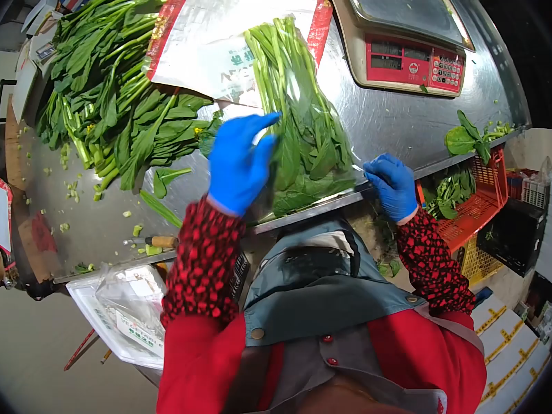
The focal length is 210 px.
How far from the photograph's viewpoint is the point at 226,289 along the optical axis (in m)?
0.295

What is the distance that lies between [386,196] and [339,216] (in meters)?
0.497

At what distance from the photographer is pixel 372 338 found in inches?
6.86

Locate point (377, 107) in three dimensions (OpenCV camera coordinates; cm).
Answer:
(20.5, -19.6, 35.3)

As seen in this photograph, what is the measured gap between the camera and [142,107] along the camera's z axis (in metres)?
0.347

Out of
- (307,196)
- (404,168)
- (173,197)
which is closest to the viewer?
(404,168)

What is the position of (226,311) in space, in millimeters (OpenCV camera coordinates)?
(-74, 162, 294)

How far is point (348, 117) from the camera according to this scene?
36.3 centimetres

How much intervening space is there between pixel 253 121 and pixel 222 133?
0.044 m

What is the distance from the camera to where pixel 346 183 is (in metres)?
0.344

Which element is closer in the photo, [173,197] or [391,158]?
[391,158]

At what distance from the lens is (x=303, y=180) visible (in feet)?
1.125

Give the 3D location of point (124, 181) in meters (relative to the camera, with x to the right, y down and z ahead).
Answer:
(-0.325, -0.054, 0.369)

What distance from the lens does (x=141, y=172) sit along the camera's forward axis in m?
0.400

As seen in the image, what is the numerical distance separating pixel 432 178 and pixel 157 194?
908 millimetres

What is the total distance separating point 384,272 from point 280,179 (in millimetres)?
1336

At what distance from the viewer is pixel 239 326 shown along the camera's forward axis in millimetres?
224

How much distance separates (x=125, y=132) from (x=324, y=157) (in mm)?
398

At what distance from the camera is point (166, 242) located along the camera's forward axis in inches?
16.30

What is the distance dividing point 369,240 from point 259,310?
1130mm

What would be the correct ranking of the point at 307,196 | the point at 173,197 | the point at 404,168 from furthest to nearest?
the point at 173,197
the point at 307,196
the point at 404,168

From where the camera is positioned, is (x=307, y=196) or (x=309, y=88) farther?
(x=307, y=196)

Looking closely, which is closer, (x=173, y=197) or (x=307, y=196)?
(x=307, y=196)
